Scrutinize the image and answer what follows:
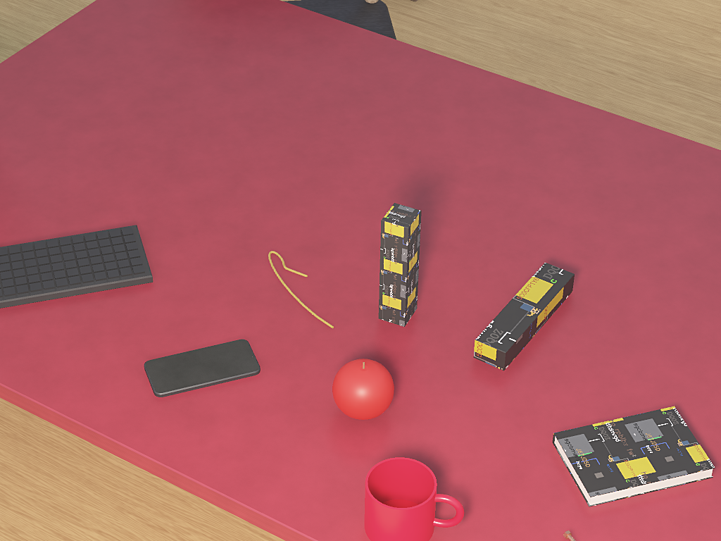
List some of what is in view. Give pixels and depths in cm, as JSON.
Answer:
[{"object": "phone", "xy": [201, 368], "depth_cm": 229.1}, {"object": "mug", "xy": [404, 492], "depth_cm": 210.2}]

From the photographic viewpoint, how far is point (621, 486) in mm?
2113

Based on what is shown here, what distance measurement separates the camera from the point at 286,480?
7.020 feet

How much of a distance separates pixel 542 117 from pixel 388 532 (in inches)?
39.48

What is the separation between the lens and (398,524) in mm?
2014

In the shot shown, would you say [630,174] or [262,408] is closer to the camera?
[262,408]

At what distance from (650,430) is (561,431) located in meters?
0.120

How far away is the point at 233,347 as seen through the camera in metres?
2.325

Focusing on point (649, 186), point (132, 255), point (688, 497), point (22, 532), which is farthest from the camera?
point (22, 532)

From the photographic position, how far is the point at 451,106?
2.821 metres

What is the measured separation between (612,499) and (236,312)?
0.620m

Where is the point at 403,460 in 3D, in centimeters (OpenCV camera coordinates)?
(5.3, 23.8, 206.5)

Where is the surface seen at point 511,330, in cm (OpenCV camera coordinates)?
(21.3, 8.4, 232.1)

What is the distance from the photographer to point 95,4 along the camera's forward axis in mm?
3070

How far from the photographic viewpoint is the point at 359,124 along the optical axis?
277.6 centimetres

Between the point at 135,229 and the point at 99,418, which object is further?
the point at 135,229

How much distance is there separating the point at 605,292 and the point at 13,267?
879mm

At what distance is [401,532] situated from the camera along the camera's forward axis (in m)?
2.024
